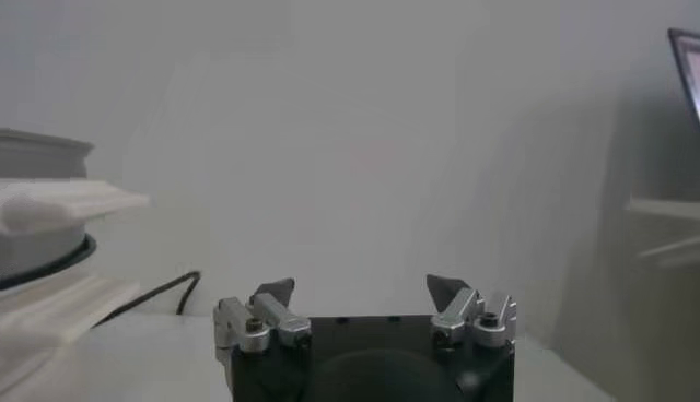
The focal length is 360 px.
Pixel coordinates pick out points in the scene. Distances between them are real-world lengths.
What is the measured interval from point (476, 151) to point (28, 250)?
1.754ft

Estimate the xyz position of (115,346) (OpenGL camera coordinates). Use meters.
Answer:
(-0.263, -0.155, -0.395)

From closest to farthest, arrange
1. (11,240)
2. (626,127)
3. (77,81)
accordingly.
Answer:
(11,240), (77,81), (626,127)

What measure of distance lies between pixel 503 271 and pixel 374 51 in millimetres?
401

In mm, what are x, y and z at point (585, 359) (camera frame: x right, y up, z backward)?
(405, -265, -620)

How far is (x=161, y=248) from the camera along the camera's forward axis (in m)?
0.508

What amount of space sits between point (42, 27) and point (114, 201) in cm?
44.7

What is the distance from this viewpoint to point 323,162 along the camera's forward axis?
53.0 cm

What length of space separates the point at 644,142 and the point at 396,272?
482mm

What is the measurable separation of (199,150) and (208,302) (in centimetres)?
21.8

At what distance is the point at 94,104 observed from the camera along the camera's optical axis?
1.595ft

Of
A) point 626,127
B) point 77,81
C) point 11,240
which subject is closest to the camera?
point 11,240

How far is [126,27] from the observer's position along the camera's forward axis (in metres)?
0.480

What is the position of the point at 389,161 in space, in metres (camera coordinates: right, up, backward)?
(0.056, 0.070, -0.544)

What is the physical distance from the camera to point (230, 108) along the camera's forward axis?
50.6 cm

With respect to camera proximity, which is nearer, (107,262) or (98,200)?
(98,200)

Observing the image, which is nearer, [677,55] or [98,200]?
[98,200]

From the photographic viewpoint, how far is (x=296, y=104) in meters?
0.517

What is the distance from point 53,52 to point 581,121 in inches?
30.86

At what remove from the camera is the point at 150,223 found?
504 millimetres

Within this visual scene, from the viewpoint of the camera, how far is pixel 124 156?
1.628 feet

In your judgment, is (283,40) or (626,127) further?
(626,127)

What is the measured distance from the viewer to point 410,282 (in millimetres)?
565
